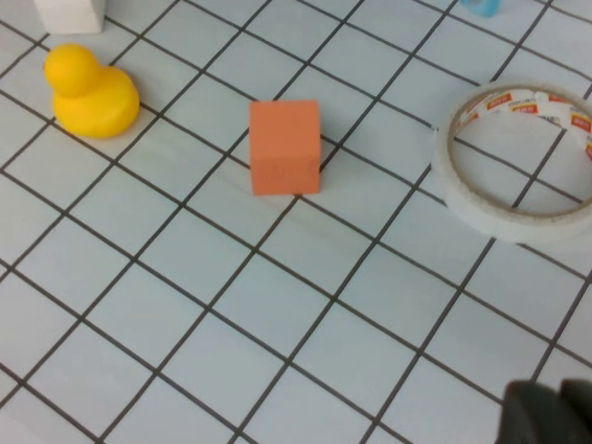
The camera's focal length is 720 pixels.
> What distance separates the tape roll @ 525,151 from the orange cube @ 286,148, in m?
Looks like 0.139 m.
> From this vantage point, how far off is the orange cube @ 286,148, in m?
0.367 m or so.
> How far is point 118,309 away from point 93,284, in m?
I get 0.020 m.
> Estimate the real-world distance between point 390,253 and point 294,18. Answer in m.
Looks like 0.173 m.
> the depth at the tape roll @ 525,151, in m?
Looks like 0.413 m.
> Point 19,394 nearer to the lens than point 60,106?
Yes
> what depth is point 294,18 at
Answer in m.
I'd estimate 0.461 m.
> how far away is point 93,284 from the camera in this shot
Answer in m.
Approximately 0.367 m.
